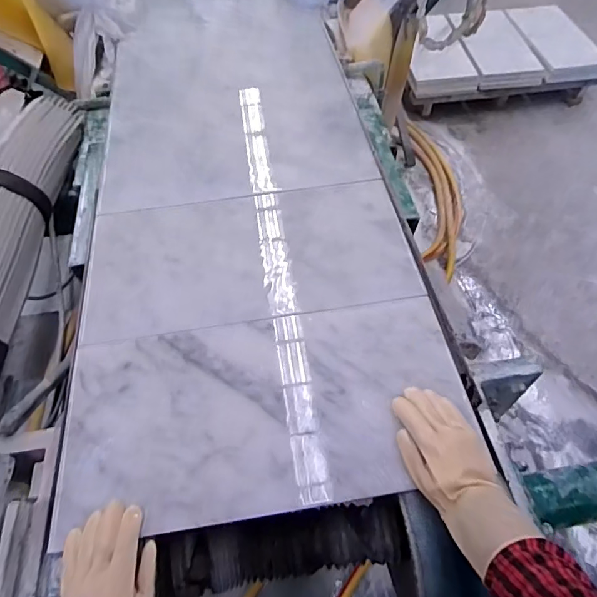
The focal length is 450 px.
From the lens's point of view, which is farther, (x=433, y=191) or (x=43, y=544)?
(x=433, y=191)

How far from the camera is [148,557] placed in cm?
55.9

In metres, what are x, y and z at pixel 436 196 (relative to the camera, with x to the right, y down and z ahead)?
(0.616, -0.454, 2.002)

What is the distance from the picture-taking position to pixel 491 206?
2.029 meters

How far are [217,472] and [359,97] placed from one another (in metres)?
1.060

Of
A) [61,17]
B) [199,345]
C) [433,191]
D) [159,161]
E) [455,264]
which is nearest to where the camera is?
[199,345]

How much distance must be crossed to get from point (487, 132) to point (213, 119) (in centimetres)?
167.2

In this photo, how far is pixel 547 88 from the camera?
2297 millimetres

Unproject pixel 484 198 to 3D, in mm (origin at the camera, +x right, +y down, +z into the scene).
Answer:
(846, -453, 2037)

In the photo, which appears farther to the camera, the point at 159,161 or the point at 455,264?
the point at 455,264

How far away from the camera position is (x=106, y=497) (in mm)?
601

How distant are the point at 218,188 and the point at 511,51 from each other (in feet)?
6.811

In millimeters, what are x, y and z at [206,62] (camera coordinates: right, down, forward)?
(-263, -672, 1279)

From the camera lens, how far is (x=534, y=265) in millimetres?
1849

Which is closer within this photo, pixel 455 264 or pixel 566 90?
pixel 455 264

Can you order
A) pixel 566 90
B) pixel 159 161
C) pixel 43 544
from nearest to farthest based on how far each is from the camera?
1. pixel 43 544
2. pixel 159 161
3. pixel 566 90

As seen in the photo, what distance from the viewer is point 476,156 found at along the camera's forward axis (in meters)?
2.166

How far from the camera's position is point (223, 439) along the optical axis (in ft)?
2.148

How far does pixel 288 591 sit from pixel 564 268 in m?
1.591

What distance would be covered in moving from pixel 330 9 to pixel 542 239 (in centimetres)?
128.6

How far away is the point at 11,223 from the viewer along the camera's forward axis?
982 mm

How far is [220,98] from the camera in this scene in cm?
116.4

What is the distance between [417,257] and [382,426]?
33.6cm
